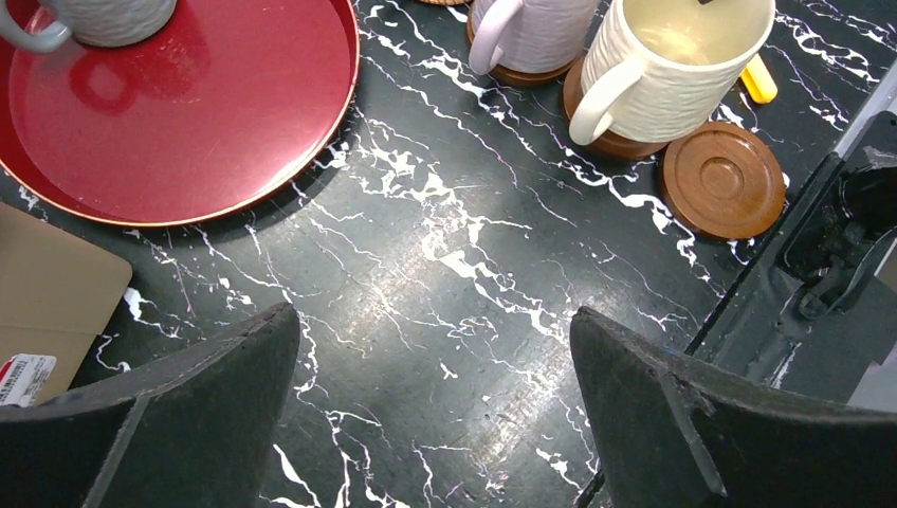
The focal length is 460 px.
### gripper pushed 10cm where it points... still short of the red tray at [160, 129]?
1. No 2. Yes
2.

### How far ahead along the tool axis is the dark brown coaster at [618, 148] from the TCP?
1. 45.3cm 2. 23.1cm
2.

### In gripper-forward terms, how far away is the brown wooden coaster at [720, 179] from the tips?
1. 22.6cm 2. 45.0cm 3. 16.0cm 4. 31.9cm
1.

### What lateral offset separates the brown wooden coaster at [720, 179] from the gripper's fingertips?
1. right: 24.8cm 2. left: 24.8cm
1.

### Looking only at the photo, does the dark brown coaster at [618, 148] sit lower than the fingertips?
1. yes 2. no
2.

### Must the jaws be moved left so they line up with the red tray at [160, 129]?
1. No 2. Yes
2.

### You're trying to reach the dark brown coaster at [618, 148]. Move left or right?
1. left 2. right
2.

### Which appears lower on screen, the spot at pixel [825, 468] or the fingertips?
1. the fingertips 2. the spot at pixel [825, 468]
2.

